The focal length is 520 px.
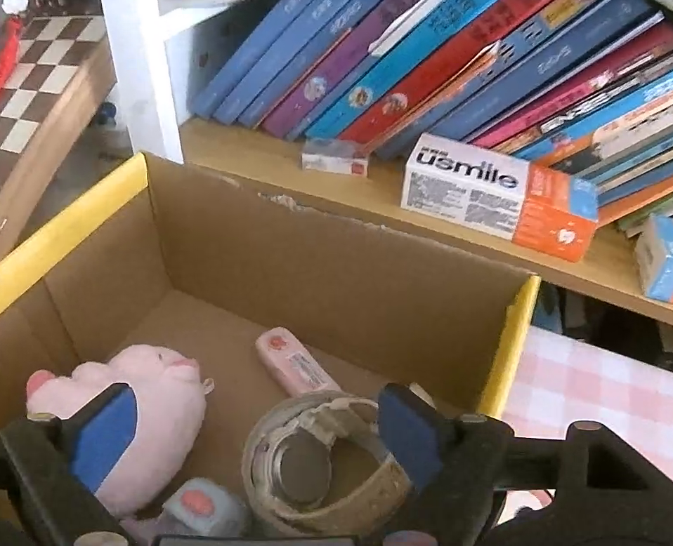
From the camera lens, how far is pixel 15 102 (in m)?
0.381

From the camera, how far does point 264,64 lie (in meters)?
0.421

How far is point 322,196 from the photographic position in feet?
1.315

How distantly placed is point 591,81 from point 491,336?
8.10 inches

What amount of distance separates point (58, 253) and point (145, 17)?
18.9 centimetres

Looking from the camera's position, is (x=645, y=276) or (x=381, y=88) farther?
(x=381, y=88)

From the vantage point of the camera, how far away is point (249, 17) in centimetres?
44.0

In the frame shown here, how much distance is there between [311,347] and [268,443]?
0.100 meters

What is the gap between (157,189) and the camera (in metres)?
0.312

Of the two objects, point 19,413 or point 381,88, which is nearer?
point 19,413

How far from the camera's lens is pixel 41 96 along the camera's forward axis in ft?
1.235

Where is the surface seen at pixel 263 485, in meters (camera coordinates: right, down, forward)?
(-0.032, 0.102, 0.236)

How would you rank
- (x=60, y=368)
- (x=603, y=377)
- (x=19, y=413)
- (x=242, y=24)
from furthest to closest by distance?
(x=242, y=24), (x=603, y=377), (x=60, y=368), (x=19, y=413)

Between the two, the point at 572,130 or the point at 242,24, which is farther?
the point at 242,24

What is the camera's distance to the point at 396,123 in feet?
1.325

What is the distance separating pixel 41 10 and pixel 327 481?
0.519m

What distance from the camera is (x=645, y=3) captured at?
0.903 feet

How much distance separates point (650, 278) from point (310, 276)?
25.1 cm

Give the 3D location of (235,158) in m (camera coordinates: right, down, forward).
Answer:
(-0.085, -0.099, 0.439)

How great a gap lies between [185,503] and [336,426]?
90mm

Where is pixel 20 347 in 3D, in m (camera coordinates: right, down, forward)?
(-0.173, 0.042, 0.249)

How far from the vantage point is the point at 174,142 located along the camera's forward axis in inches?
16.20

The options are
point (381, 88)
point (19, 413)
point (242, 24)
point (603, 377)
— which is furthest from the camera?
point (242, 24)
